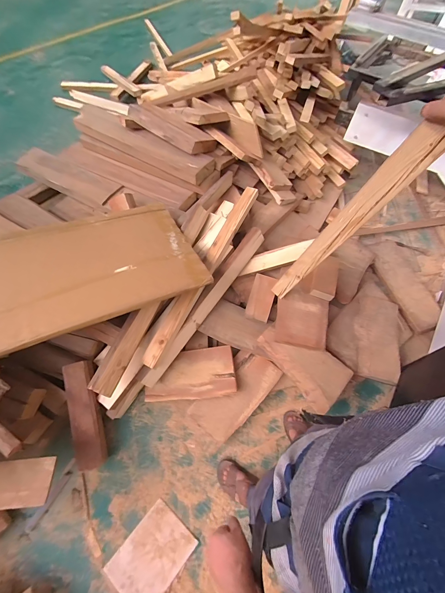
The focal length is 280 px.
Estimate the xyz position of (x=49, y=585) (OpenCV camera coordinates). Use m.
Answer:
(-0.625, 1.043, 1.021)

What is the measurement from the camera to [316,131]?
6.704 feet

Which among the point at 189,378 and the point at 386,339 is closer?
the point at 189,378

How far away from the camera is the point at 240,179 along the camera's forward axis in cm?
195.8

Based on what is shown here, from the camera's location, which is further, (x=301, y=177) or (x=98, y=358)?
(x=301, y=177)

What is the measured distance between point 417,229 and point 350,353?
1177 mm

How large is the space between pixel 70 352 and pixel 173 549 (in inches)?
36.64

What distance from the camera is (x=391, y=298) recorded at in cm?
165.9

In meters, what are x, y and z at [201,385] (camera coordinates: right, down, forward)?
(-0.097, 0.415, 1.325)

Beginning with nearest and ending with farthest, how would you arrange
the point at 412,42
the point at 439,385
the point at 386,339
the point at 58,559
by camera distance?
the point at 58,559 < the point at 439,385 < the point at 386,339 < the point at 412,42

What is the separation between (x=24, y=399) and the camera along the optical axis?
1.171 metres

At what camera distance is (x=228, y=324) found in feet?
4.658

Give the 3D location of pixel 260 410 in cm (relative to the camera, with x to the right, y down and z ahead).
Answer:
(18.7, 55.6, 138.2)

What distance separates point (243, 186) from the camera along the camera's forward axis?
78.47 inches

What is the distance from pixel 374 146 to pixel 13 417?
2.673 metres

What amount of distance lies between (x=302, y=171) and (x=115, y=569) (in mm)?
2333

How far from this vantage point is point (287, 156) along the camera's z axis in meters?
2.022

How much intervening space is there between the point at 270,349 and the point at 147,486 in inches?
31.19

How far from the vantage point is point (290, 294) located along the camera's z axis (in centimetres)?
147.9

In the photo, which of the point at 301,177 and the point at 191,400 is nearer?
the point at 191,400

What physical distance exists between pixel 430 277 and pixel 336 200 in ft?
2.674

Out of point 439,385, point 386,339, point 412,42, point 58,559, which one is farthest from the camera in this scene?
point 412,42

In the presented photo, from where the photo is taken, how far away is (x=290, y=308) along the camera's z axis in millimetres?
1430
